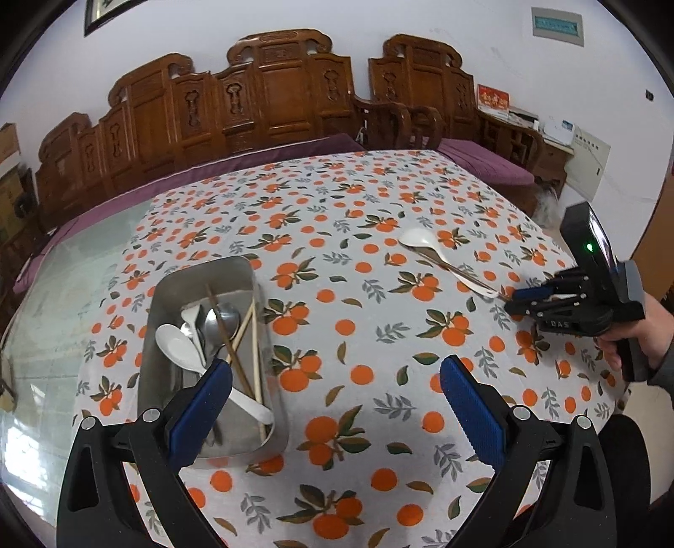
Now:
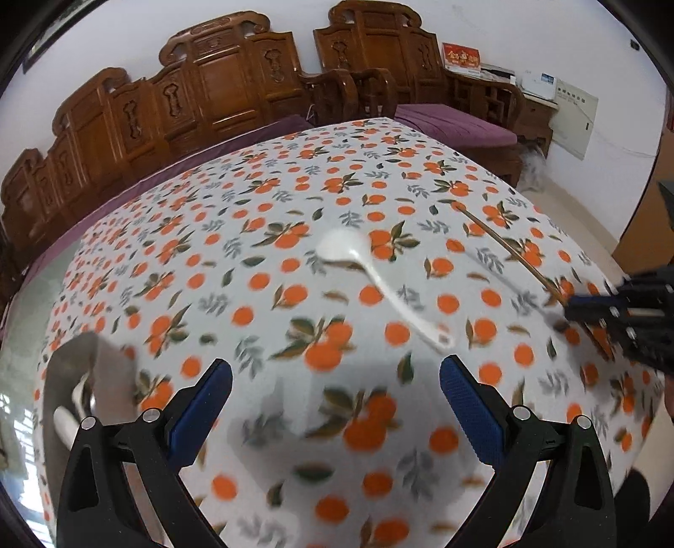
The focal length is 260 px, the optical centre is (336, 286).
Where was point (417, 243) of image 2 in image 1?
[468, 241]
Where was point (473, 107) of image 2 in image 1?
[499, 147]
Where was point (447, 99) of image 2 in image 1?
[477, 138]
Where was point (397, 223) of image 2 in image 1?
[455, 228]
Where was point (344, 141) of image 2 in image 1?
[406, 166]
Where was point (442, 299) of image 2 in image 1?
[486, 273]
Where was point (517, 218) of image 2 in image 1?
[530, 236]
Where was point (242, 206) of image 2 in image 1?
[339, 199]
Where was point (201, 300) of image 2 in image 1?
[324, 255]
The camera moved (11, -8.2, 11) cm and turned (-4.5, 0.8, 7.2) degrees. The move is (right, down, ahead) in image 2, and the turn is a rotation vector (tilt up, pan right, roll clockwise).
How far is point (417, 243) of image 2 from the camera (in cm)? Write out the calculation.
In image 1: (468, 241)
Lens distortion: too large to triangulate
Depth by eye ≈ 25.9 cm
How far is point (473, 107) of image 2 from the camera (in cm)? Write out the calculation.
In image 1: (499, 147)
Lens distortion: too large to triangulate
Depth by eye ≈ 93.8 cm
